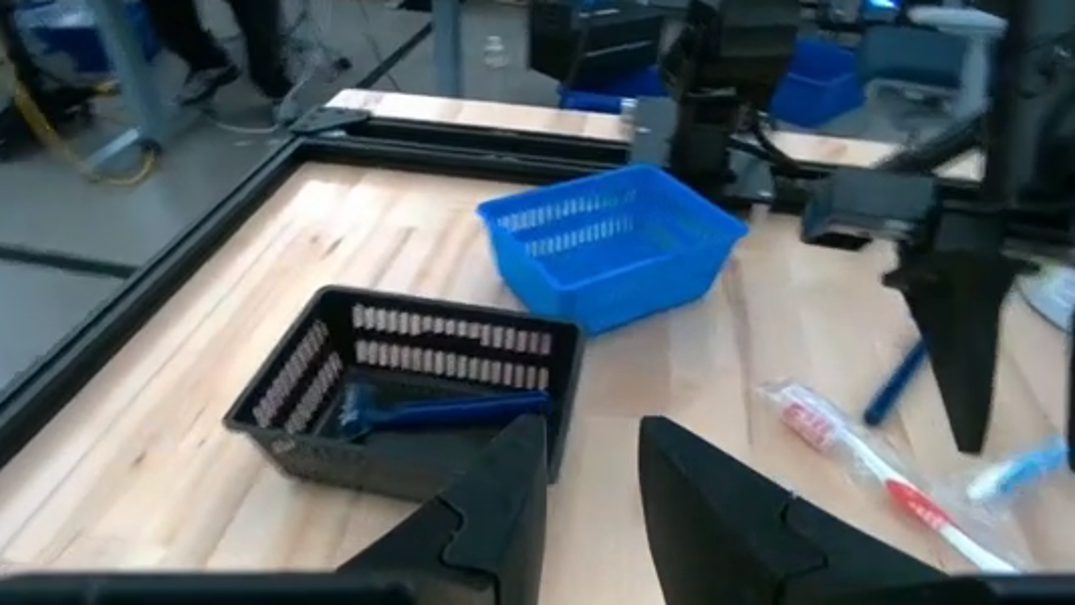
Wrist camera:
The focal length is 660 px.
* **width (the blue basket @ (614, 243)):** 16.1 cm
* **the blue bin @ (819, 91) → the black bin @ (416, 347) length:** 276.2 cm
